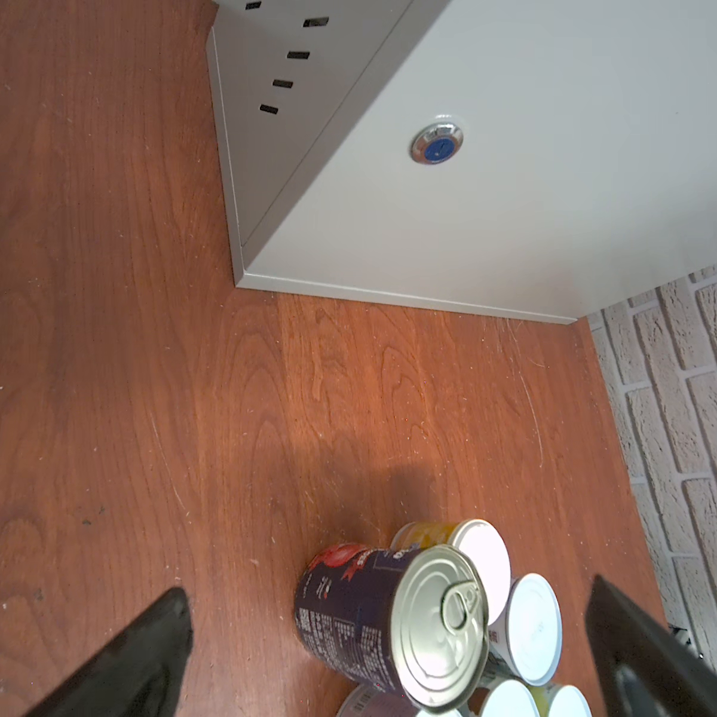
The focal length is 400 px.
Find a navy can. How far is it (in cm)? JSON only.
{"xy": [391, 610], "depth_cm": 20.0}
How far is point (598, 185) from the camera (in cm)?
27.7
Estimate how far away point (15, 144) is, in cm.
24.1
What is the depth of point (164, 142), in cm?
29.9
